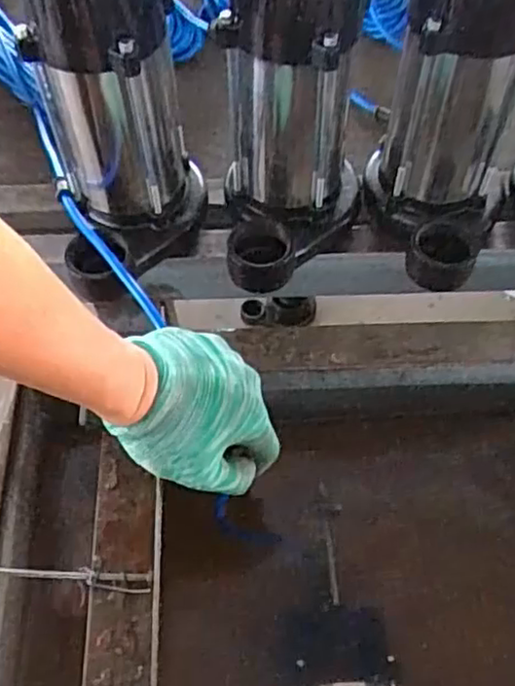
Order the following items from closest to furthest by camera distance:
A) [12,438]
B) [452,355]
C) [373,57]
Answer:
1. [12,438]
2. [452,355]
3. [373,57]

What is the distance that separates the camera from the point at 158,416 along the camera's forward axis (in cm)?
42.9

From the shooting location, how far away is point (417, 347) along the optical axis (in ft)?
1.83

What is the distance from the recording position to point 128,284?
21.06 inches

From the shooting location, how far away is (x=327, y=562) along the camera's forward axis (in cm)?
58.7

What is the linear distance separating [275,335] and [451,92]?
0.23 metres

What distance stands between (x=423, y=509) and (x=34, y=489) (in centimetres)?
34.2

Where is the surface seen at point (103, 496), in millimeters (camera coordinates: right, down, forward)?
(-112, 113, 481)

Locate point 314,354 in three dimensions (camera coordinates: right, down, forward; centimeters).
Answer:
(4.7, 1.1, 55.2)

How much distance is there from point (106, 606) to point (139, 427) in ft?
0.41

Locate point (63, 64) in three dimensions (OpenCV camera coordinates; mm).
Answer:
(-135, -192, 483)

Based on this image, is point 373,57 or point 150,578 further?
point 373,57

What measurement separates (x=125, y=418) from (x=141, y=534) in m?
0.10

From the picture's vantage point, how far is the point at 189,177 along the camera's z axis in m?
0.63

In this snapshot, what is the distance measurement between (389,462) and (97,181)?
361mm

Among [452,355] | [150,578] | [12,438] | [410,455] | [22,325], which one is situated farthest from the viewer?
[410,455]

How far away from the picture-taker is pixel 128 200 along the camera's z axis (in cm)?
59.6

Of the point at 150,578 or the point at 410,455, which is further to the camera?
the point at 410,455

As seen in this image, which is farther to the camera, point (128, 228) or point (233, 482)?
point (128, 228)

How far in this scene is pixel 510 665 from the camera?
1.778ft

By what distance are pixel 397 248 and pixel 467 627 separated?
339 mm

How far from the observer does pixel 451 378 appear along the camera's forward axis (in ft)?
1.86

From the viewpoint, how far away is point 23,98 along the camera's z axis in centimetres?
71.3
